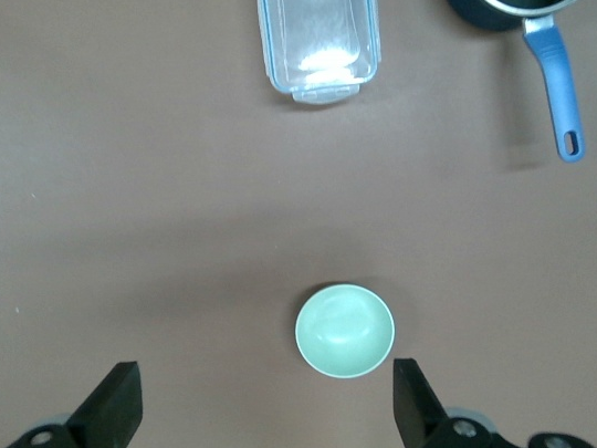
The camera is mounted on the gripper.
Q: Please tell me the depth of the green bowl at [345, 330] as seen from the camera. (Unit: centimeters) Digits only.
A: 63.6
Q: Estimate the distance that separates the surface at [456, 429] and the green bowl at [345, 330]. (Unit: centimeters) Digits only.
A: 54.3
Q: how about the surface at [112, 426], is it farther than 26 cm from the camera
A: No
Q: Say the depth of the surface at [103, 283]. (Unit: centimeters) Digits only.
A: 63.6
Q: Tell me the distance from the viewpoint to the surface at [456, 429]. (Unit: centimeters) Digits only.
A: 10.5
